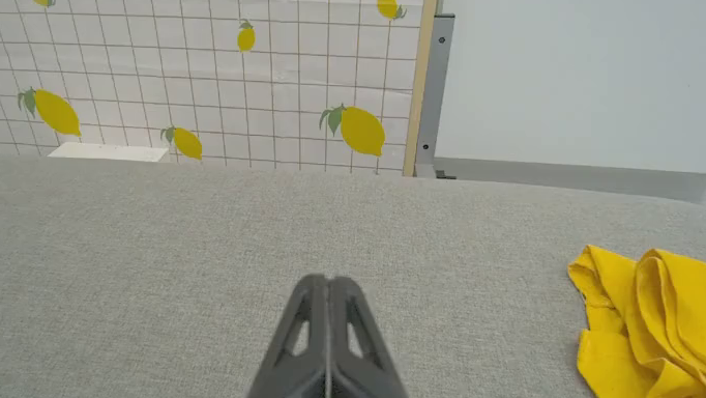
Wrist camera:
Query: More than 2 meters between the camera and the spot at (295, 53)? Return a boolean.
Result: false
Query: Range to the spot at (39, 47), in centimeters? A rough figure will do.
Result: 89 centimeters
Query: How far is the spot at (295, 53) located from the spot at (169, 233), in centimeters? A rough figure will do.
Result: 60 centimeters
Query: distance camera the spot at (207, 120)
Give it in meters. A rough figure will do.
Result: 0.95 meters
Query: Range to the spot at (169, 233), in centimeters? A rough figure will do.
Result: 34 centimeters
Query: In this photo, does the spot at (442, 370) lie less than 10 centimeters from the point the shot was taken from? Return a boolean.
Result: false
